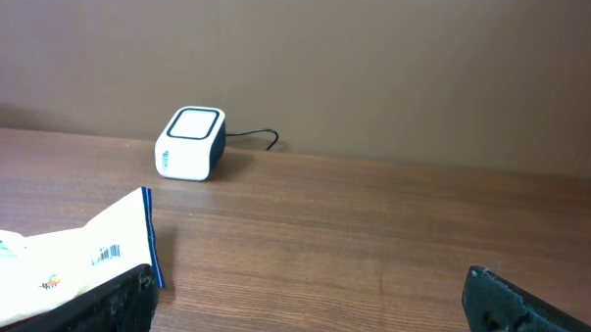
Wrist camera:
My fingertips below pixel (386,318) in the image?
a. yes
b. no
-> b.
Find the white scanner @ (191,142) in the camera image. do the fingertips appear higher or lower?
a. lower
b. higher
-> a.
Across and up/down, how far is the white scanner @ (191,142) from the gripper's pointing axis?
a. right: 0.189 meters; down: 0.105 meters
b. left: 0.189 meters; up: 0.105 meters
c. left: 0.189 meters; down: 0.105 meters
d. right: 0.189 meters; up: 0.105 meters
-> c.
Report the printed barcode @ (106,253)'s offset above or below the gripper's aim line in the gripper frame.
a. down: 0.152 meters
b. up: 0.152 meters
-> a.
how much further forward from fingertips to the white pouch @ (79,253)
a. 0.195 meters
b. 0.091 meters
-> a.
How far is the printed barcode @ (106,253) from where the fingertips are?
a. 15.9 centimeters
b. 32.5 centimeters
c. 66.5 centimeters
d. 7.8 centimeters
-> b.
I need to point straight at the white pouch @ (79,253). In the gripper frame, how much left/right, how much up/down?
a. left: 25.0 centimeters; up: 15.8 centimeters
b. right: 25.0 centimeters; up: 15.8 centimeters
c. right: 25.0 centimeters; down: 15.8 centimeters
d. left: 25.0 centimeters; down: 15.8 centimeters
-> d.
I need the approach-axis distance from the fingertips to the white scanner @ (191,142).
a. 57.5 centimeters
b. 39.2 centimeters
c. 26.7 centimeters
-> b.
